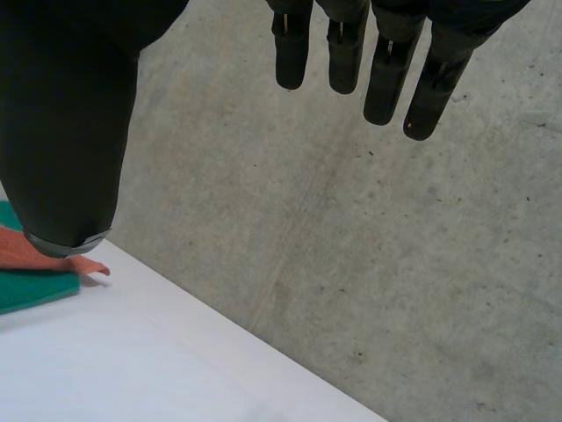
The picture puts pixel column 175, row 184 at a depth of 80.7 centimeters.
The picture puts pixel column 485, row 355 at a depth of 56.2 centimeters.
The picture puts pixel column 275, row 154 at a depth of 72.2 centimeters.
The picture puts pixel column 29, row 287 at a depth of 50.8 centimeters.
